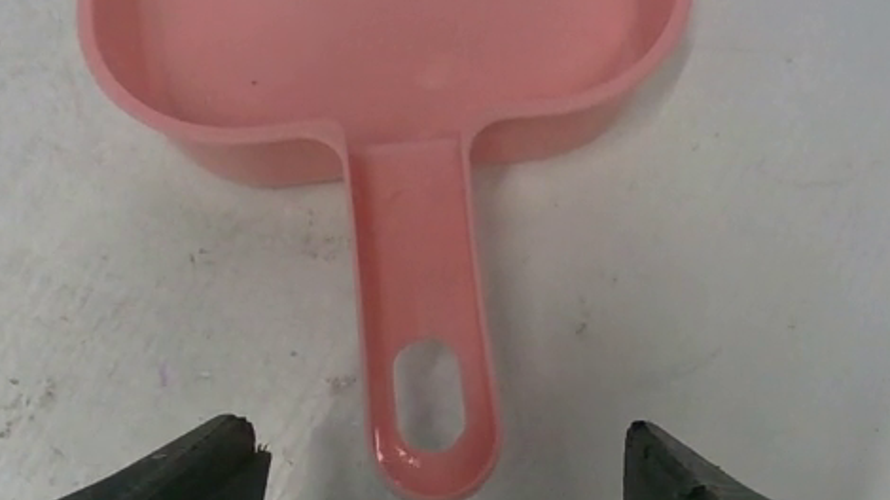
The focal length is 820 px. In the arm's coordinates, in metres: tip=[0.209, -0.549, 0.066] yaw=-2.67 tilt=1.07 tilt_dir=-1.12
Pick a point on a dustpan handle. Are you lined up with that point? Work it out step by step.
Dustpan handle: at (430, 353)
Going straight down, the gripper lands at: (437, 437)
Offset right in the image ≈ -0.002 m
Offset up in the image ≈ 0.018 m
Image right, in the arm's axes = (cos(yaw), sin(yaw)) = (cos(-2.67), sin(-2.67)) = (-0.891, -0.454)
Image up, in the arm's axes = (-sin(yaw), cos(yaw)) = (0.454, -0.891)
Move = offset right × image right + offset up × image up = -0.002 × (-0.891, -0.454) + 0.018 × (0.454, -0.891) = (0.010, -0.015) m
Target = tip + move = (0.209, -0.549) + (0.010, -0.015) = (0.219, -0.564) m
Distance to move = √(0.010² + (-0.015)²) = 0.018 m
Lined up (within 0.02 m)? 0.018 < 0.02, so yes
